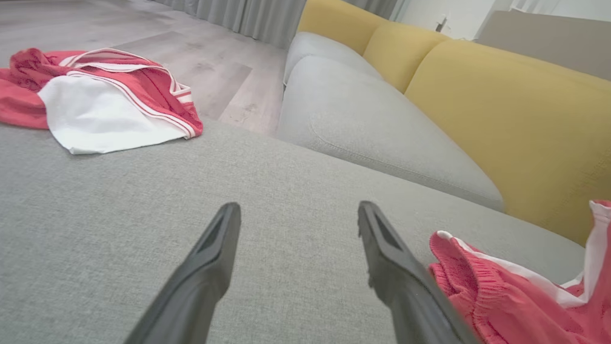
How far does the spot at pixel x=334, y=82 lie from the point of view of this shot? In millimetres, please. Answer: Its depth is about 1039 mm.
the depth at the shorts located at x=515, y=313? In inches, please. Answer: I'd estimate 8.3 in.
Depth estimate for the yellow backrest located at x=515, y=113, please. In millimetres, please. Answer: About 868 mm from the camera.
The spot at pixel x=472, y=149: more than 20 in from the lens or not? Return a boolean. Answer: True
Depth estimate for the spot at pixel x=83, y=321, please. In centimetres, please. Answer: Maybe 15.6 cm.
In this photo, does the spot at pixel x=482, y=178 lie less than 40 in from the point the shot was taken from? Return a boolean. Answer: True
